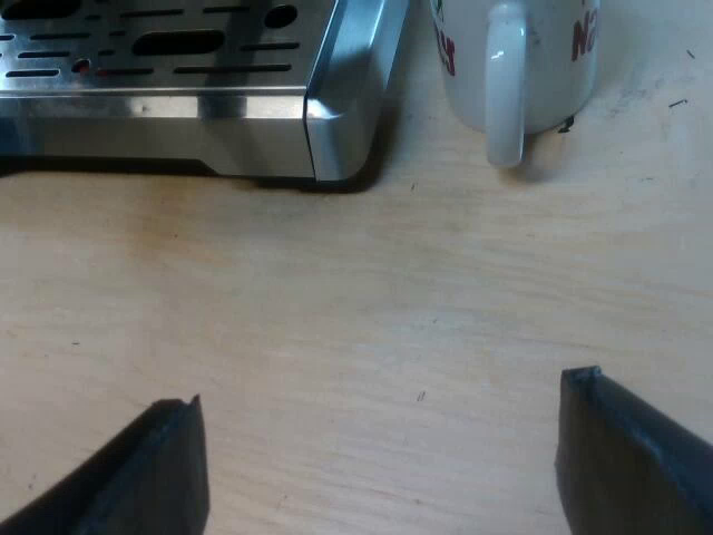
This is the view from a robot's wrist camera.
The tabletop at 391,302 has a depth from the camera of 33 centimetres.
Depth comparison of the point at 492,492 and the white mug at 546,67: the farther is the white mug at 546,67.
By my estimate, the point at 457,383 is 30 centimetres from the camera.
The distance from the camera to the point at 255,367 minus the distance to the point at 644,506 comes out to 24 centimetres.
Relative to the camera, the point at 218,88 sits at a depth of 35 centimetres.
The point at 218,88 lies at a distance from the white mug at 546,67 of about 16 centimetres.
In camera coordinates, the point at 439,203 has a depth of 35 centimetres.
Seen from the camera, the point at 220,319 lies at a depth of 34 centimetres.
